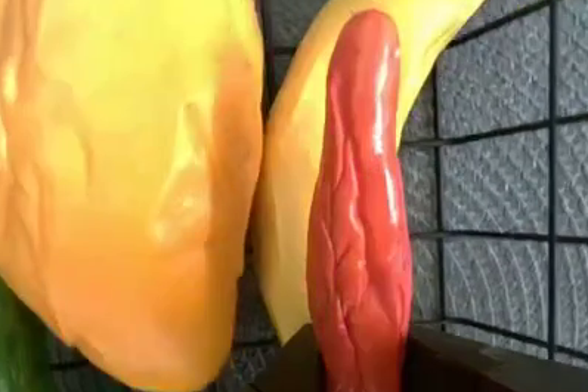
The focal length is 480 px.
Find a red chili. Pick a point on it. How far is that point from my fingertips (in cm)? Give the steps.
Where the fingertips would meet: pixel (357, 340), depth ~ 10.9 cm
Red chili: pixel (358, 235), depth ~ 8.3 cm
Forward = object depth - fingertip depth = 8.3 - 10.9 = -2.6 cm
Right of the fingertips ~ -0.2 cm
Down from the fingertips ~ -2.2 cm
Distance = sqrt(forward**2 + right**2 + down**2) = sqrt((-2.6)**2 + (-0.2)**2 + (-2.2)**2) = 3.4 cm
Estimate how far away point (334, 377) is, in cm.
8.6
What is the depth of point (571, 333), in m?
0.156
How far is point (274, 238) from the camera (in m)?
0.126
